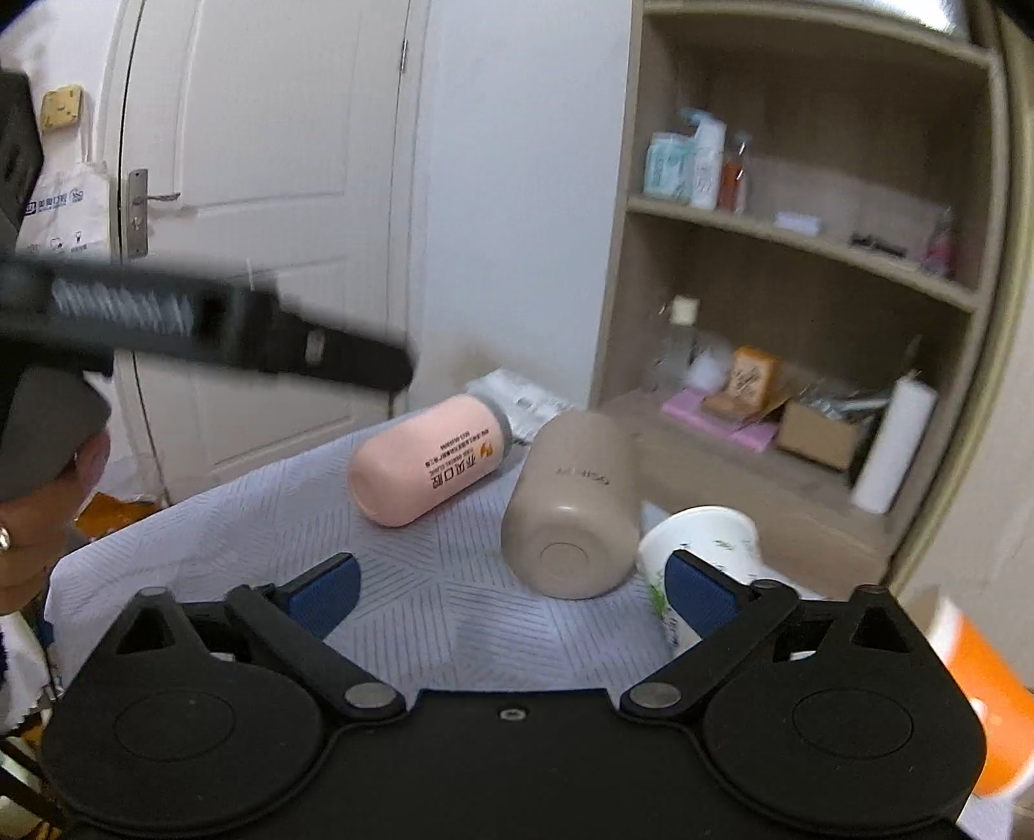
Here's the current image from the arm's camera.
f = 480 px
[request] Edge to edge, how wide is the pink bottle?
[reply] approximately 2.2 inches
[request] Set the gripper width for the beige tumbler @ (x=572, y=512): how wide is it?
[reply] approximately 2.7 inches
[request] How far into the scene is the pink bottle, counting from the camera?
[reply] approximately 11.7 inches
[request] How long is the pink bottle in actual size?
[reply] approximately 4.7 inches
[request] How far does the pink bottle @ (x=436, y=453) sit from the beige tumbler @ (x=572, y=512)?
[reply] approximately 4.1 inches
